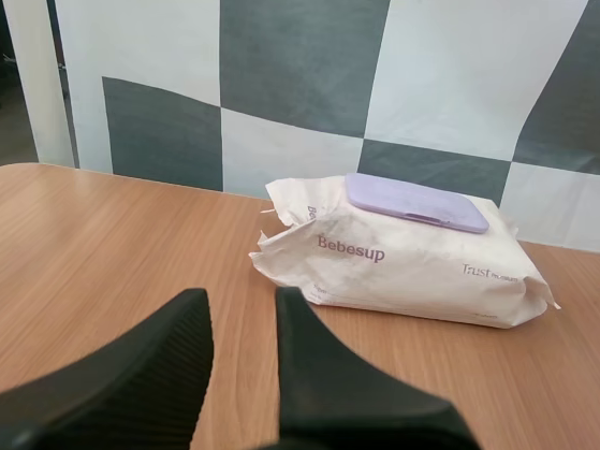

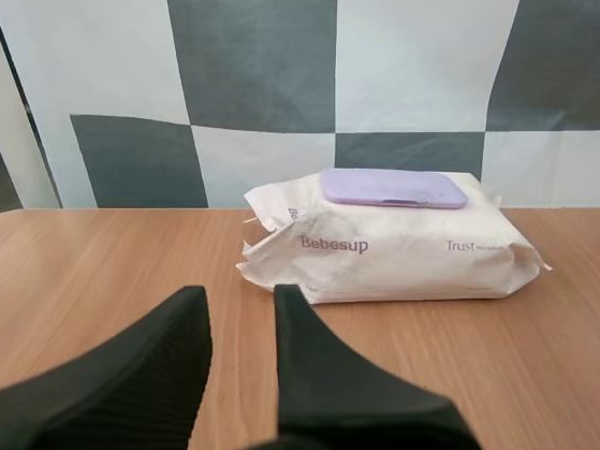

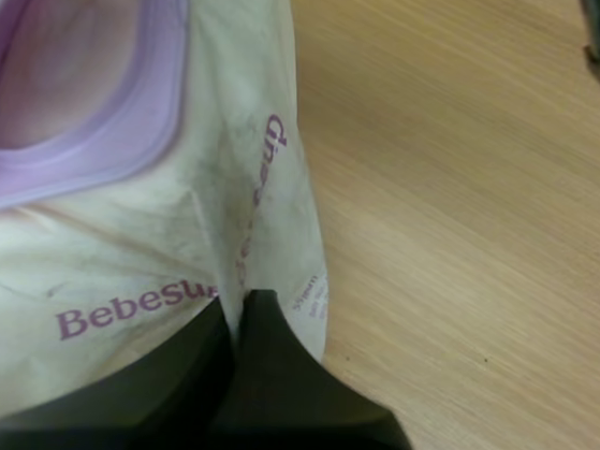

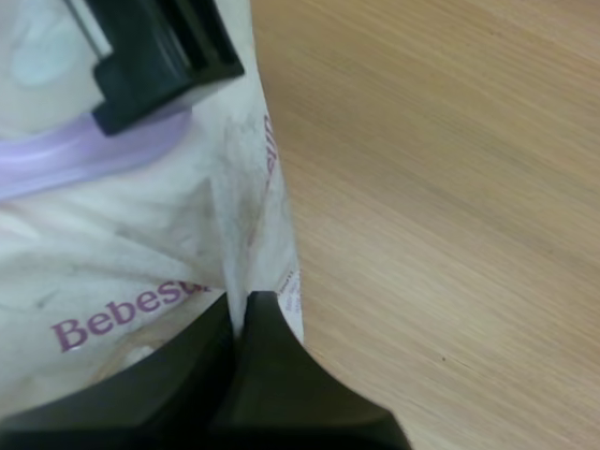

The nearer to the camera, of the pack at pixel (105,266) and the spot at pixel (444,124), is the pack at pixel (105,266).
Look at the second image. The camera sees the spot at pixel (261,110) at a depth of 16.6 inches.
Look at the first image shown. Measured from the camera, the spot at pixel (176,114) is 17.8 inches away.
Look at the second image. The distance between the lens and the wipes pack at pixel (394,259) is 11.7 inches.
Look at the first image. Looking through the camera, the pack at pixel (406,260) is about 11.6 inches away.
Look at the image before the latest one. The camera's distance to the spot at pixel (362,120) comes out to 8.0 inches.
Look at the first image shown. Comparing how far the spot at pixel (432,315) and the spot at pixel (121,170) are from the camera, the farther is the spot at pixel (121,170).
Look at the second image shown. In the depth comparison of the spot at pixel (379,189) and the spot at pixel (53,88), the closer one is the spot at pixel (379,189).
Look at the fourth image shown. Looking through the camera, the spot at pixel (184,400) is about 2.7 inches away.
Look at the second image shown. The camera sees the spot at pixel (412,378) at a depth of 10.6 inches.
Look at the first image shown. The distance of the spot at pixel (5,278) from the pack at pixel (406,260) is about 11.7 inches.
